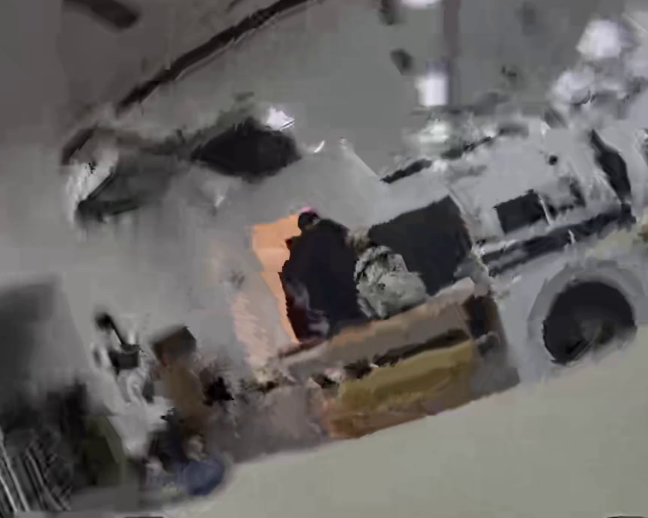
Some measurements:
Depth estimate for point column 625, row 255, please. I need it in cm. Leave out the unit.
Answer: 121
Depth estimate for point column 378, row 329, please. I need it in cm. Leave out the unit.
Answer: 157
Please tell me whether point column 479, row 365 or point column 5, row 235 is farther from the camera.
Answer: point column 5, row 235
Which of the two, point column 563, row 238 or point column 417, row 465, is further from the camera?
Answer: point column 563, row 238
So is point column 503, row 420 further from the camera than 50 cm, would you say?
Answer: Yes
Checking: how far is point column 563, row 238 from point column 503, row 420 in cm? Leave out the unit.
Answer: 81
